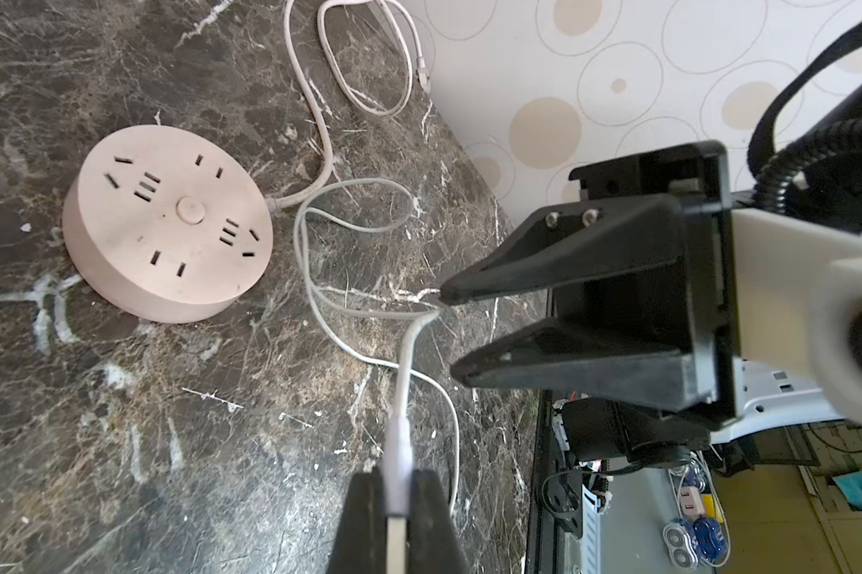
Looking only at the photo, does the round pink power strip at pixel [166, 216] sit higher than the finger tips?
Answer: Yes.
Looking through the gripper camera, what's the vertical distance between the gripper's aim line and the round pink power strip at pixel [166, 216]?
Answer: Should be 0.9 cm up.
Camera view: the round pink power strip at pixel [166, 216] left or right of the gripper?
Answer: For the round pink power strip at pixel [166, 216], it's left.
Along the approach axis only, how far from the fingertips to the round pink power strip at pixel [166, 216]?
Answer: Approx. 13.6 cm.
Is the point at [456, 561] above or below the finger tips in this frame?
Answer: In the frame, the point at [456, 561] is below the finger tips.
